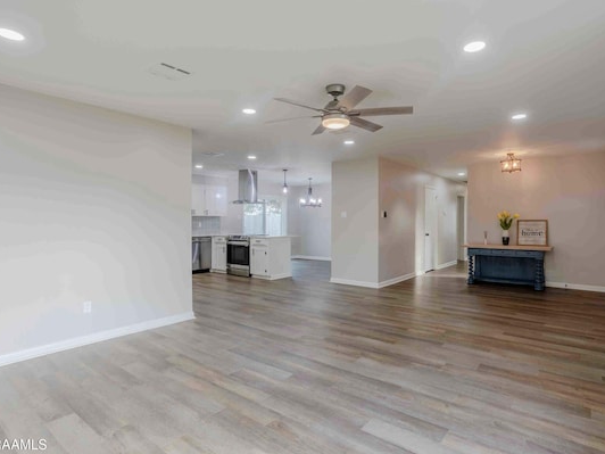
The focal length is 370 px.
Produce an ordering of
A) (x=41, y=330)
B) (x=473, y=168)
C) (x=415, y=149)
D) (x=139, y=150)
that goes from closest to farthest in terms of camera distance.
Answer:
(x=41, y=330)
(x=139, y=150)
(x=415, y=149)
(x=473, y=168)

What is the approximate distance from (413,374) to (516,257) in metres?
4.87

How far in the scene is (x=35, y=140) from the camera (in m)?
3.42

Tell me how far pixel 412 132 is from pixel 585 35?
8.34 feet

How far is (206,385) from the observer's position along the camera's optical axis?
280 centimetres

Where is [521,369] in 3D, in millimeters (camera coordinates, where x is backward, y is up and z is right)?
(-3008, -1176, 1814)

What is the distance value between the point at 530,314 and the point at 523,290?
1854mm

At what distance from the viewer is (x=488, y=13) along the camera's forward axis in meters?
2.06

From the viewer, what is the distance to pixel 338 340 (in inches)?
149

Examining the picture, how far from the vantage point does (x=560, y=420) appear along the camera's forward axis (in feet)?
7.35

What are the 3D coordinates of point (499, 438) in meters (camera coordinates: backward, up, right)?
(-2.07, -1.20, 1.12)

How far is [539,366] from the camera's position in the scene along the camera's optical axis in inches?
120

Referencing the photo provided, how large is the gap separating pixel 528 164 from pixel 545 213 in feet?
3.14

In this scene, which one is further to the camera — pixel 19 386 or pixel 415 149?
pixel 415 149

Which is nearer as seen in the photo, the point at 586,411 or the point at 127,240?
the point at 586,411

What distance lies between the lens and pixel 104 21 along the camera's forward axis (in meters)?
2.23

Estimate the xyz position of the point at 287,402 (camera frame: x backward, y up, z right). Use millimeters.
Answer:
(-2520, -1195, -103)

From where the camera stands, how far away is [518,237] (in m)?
6.91

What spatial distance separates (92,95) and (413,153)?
479 centimetres

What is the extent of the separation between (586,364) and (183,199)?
14.6 feet

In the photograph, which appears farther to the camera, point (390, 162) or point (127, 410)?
point (390, 162)

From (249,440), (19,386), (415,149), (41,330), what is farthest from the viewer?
(415,149)

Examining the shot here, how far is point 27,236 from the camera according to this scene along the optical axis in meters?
3.39
